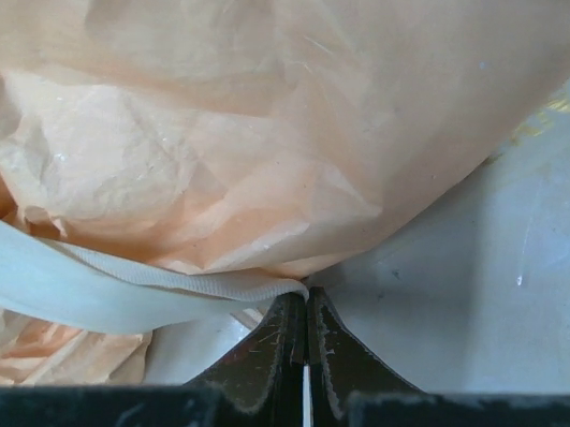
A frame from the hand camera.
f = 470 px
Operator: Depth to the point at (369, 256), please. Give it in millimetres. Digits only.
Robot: 145
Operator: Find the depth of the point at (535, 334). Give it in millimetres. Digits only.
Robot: 125
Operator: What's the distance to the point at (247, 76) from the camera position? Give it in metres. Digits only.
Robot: 0.124
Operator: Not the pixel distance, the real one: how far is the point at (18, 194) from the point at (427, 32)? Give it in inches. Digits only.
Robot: 4.6
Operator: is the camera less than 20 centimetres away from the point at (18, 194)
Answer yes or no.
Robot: Yes
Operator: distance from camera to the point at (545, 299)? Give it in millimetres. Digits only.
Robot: 123
